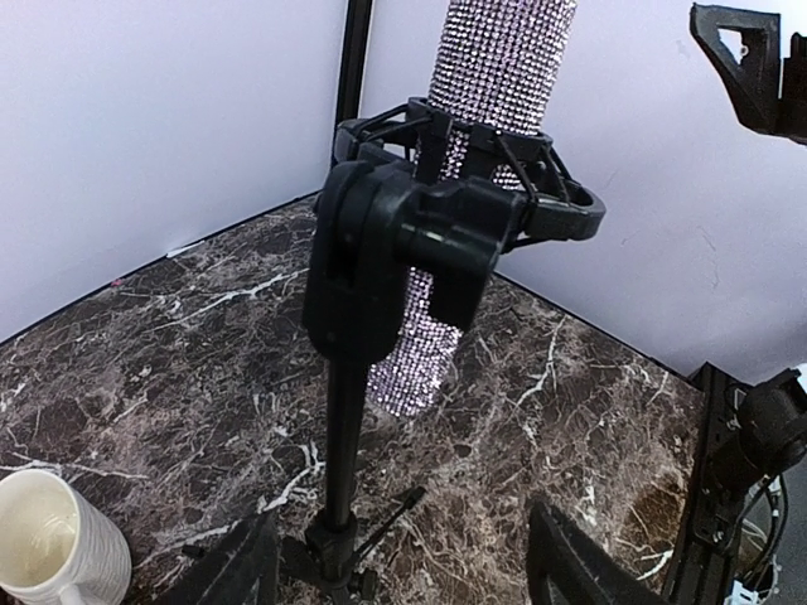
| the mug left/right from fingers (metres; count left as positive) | 0.195 |
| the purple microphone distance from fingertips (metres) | 0.134 |
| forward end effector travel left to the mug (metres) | 0.050 |
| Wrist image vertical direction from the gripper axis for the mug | down |
